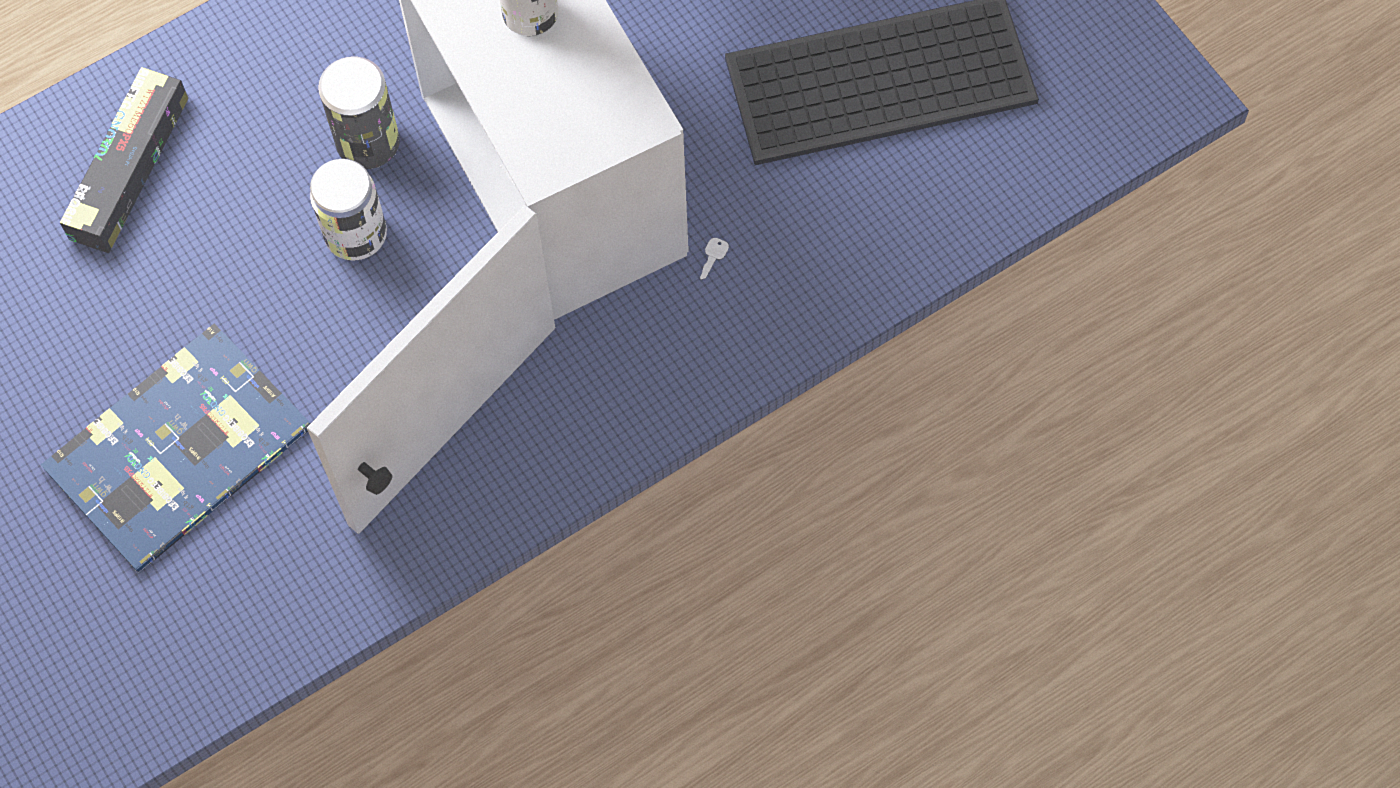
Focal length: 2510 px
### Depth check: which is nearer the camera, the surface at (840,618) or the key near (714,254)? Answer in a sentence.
Between the surface at (840,618) and the key near (714,254), the one more in the foreground is the key near (714,254).

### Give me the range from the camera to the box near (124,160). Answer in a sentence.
Relative to the camera, the box near (124,160) sits at a depth of 2.54 meters.

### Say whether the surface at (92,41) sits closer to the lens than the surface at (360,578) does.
No.

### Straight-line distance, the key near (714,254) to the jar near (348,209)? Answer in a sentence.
Taking depth into account, the key near (714,254) and the jar near (348,209) are 0.37 meters apart.

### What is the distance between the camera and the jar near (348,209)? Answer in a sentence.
From the look of it, the jar near (348,209) is 2.43 meters from the camera.

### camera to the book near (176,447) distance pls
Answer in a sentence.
Looking through the camera, the book near (176,447) is about 2.44 meters away.

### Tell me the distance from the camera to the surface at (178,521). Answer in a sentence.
The camera sees the surface at (178,521) at a depth of 2.41 meters.

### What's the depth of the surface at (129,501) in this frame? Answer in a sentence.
The z-distance from the camera to the surface at (129,501) is 2.42 meters.

